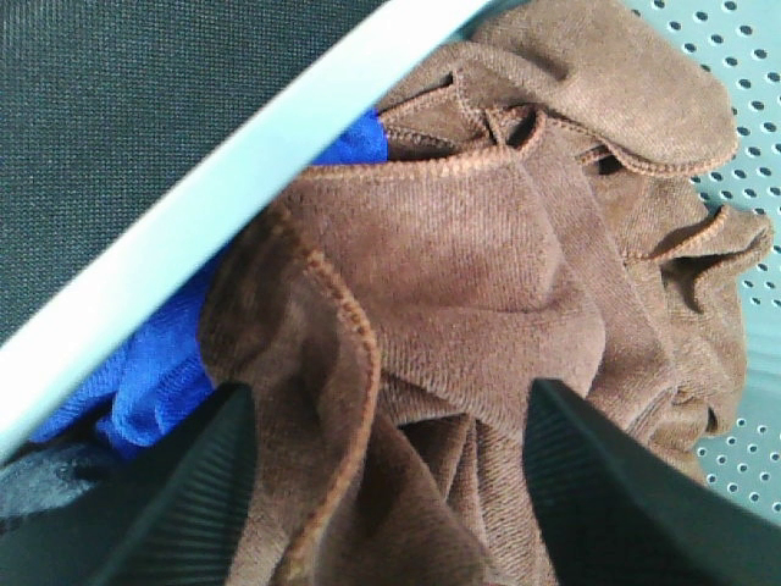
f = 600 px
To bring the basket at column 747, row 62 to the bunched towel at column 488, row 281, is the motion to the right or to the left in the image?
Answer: Left
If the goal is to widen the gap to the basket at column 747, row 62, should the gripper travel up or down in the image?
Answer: Down
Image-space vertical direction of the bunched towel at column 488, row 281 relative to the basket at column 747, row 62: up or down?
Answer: Down
